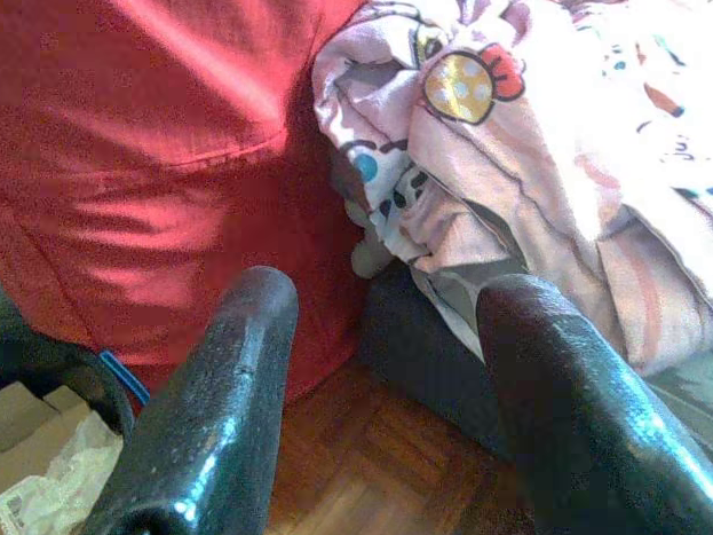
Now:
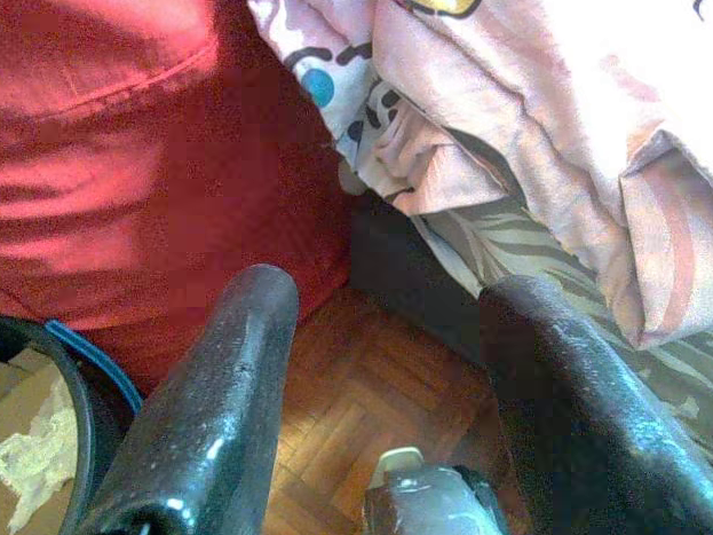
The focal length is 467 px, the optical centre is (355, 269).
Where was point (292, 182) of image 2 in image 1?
[317, 257]
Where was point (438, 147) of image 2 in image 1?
[457, 214]
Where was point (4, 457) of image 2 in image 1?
[11, 502]
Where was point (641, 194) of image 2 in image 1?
[613, 253]
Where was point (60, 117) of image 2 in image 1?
[178, 168]
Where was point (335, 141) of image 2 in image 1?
[371, 212]
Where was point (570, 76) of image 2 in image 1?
[556, 166]
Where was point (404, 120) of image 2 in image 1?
[429, 196]
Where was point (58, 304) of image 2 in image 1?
[117, 335]
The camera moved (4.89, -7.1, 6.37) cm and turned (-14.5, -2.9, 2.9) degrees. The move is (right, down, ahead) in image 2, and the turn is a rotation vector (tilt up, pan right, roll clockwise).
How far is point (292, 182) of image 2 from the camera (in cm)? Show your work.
Match in image 1: (317, 257)
Lens distortion: small
Without the rotation = (317, 257) rotated by (14.5, 2.9, -2.9) degrees = (336, 137)
Parallax in y = 137 - 182 = -45 px
Pixels from centre = 137 - 269 = -132 px
Depth = (focal length * move down - pixels from centre * move ahead) / parallax = (467 * (-7.1) - (-132) * 6.37) / (-45) = (-3315.7 - (-840.84)) / (-45) = -2474.86 / (-45) = 55.0 cm
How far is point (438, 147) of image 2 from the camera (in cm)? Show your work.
Match in image 1: (457, 214)
Lens distortion: small
Without the rotation = (457, 214) rotated by (14.5, 2.9, -2.9) degrees = (484, 80)
Parallax in y = 80 - 147 = -67 px
Pixels from centre = 80 - 269 = -189 px
Depth = (focal length * move down - pixels from centre * move ahead) / parallax = (467 * (-7.1) - (-189) * 6.37) / (-67) = (-3315.7 - (-1203.93)) / (-67) = -2111.77 / (-67) = 31.5 cm
